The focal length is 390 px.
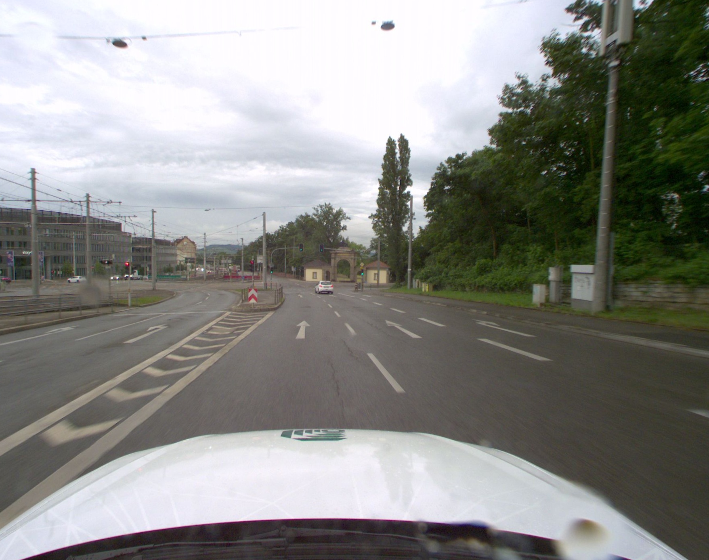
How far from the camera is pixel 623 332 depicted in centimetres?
1122

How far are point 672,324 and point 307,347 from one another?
1059 centimetres

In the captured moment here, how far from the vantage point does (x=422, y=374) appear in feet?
22.1

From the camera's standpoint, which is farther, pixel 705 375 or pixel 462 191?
pixel 462 191

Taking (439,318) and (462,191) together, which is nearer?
(439,318)

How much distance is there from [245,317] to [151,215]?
130ft

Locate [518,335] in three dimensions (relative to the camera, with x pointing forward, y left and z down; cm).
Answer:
(1134, -438, 151)

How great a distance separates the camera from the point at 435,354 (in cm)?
843

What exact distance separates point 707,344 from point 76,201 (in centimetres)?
3244

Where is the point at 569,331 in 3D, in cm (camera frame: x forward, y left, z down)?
(1236, -620, 151)

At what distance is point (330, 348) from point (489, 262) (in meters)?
23.7

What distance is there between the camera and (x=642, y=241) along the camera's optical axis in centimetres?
1897

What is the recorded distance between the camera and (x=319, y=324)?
46.5 feet

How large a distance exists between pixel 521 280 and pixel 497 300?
7.10 feet

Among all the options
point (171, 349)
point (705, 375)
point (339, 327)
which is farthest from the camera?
point (339, 327)

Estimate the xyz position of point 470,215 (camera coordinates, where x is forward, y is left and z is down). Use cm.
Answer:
(3820, -1058, -596)

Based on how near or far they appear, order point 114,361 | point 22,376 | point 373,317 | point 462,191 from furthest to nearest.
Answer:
point 462,191, point 373,317, point 114,361, point 22,376

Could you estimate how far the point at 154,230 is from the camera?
161ft

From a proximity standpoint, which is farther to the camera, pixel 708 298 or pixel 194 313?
pixel 194 313

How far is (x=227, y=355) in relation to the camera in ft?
26.3

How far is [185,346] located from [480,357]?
675 centimetres

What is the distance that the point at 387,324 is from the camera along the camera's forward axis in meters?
14.1

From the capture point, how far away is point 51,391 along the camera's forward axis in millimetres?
5268
